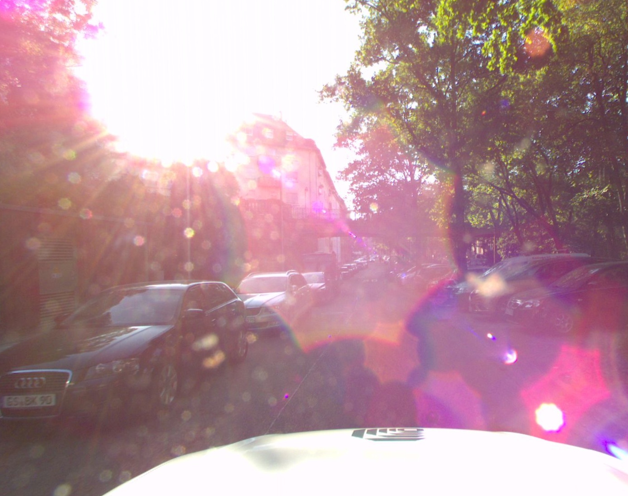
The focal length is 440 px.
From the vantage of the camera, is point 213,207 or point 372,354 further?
point 213,207

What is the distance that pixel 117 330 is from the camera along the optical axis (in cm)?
523

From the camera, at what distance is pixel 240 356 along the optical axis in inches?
299

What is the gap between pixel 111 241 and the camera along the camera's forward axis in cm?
1438

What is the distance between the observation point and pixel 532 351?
22.9 feet

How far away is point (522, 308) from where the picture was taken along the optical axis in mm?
8702

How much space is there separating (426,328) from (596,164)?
1080cm

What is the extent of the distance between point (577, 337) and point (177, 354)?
715cm

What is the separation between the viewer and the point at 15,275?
1084cm

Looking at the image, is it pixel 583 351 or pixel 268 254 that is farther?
pixel 268 254

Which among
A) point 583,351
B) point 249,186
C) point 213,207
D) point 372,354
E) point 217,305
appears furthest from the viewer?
point 249,186

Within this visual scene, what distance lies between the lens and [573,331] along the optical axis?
8.67 metres

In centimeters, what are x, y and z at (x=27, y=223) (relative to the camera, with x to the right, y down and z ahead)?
(-642, -54, 1130)

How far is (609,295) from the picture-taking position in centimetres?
820

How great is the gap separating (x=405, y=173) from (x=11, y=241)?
21.7 meters

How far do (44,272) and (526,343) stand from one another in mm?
11318

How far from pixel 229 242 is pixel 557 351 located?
16.3m

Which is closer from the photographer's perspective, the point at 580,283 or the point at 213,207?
the point at 580,283

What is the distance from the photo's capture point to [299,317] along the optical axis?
38.9 ft

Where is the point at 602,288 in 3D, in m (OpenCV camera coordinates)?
(5.94, 0.82, 8.20)

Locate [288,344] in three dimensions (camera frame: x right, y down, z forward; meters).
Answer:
(-0.45, 1.92, 8.96)

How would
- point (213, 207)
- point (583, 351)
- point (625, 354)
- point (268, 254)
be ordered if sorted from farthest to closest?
point (268, 254) > point (213, 207) > point (583, 351) > point (625, 354)

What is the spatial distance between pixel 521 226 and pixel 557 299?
36413 mm
